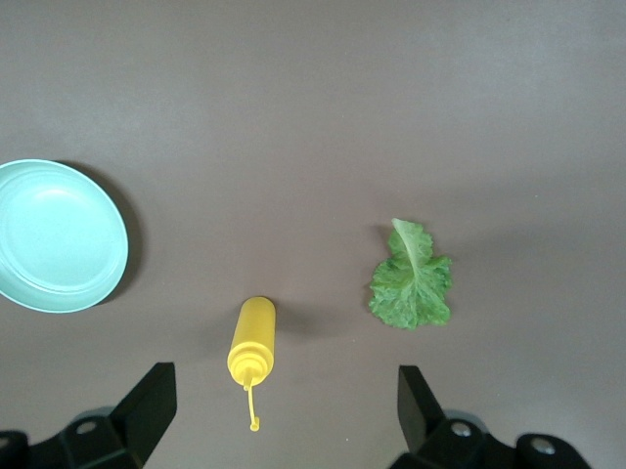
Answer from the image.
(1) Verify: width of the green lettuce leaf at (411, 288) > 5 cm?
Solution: Yes
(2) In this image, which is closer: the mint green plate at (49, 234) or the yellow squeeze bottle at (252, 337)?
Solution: yellow squeeze bottle
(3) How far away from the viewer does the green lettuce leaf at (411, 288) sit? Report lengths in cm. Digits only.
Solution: 50.1
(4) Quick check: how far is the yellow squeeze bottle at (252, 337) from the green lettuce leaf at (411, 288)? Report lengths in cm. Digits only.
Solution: 22.0
